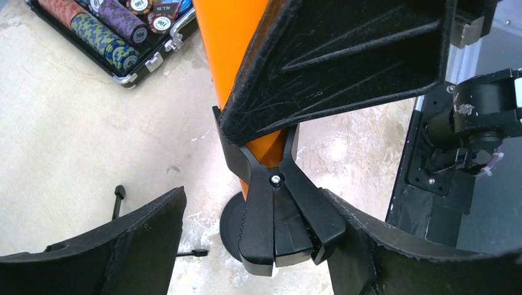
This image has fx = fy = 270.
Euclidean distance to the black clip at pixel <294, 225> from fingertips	5.3 centimetres
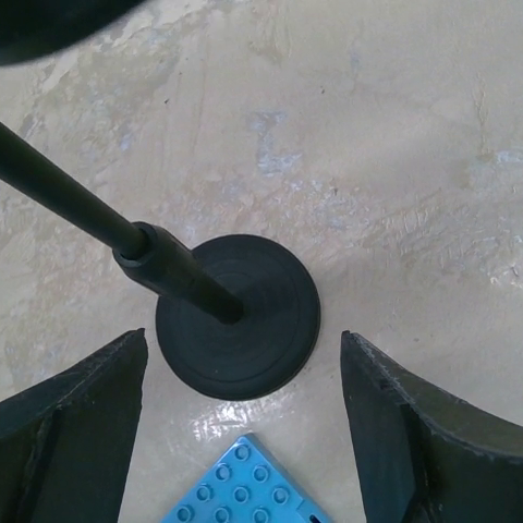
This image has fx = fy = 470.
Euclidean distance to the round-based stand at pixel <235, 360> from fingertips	14.9 centimetres
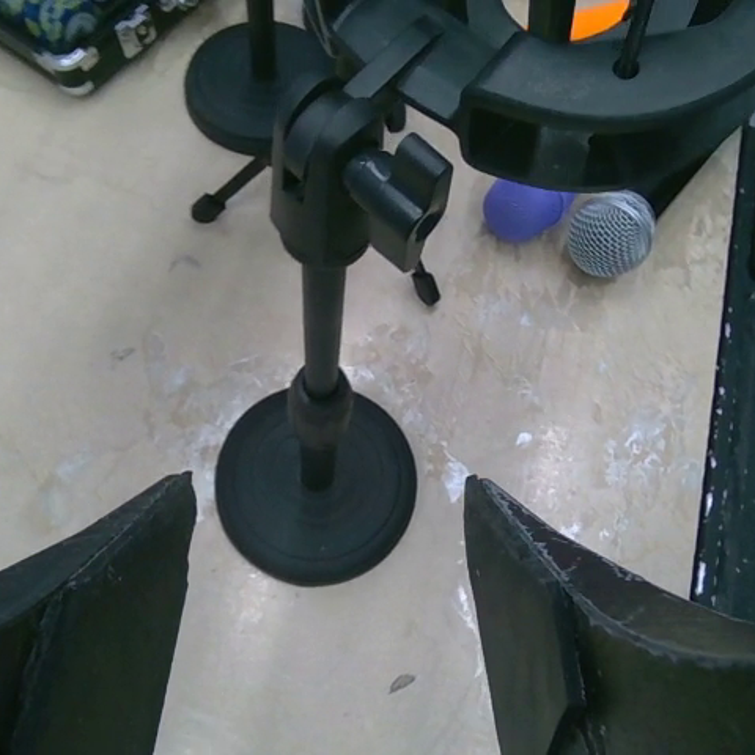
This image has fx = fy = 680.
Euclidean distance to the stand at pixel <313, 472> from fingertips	18.8 centimetres
